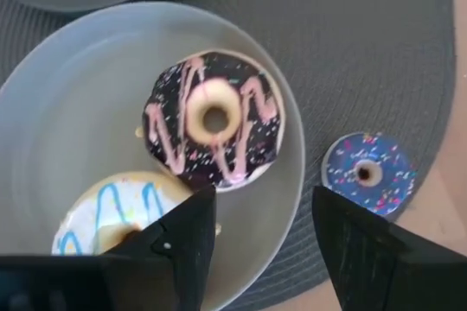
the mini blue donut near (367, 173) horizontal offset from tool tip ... 61mm to the right
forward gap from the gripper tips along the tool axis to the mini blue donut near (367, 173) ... 51mm
